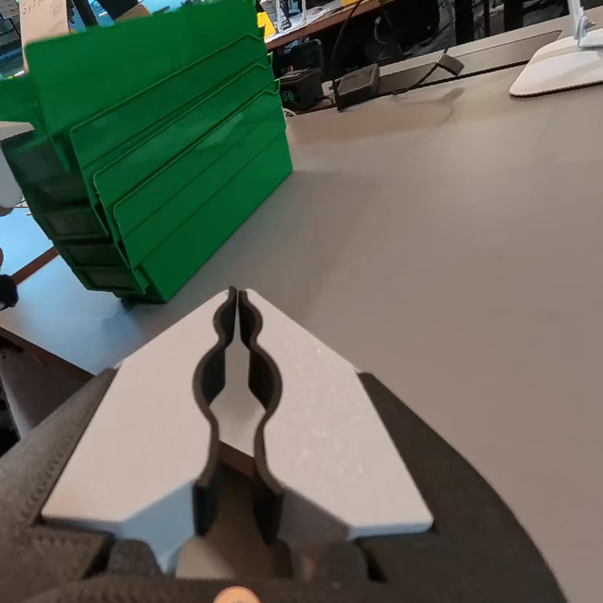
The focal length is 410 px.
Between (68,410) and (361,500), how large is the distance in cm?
5.8

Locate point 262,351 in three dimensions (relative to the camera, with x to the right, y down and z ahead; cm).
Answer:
(-1.1, 1.3, 10.1)

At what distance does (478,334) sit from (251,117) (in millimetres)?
332

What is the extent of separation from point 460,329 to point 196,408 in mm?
200

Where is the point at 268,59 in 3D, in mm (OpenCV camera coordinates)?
(-43, -257, 465)

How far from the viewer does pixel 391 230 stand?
1.168 ft

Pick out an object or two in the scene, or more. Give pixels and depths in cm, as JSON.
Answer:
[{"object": "table", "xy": [495, 288], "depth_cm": 26.9}]

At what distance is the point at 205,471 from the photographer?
68mm

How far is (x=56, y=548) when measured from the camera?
0.174 ft

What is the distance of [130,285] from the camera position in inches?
13.93

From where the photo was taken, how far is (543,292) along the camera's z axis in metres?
0.255

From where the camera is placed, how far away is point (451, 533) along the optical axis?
6.5 cm

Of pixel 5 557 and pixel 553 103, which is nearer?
pixel 5 557

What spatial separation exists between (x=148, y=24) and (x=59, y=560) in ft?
1.261

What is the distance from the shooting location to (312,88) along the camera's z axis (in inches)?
29.49

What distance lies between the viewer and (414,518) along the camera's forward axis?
0.066 metres
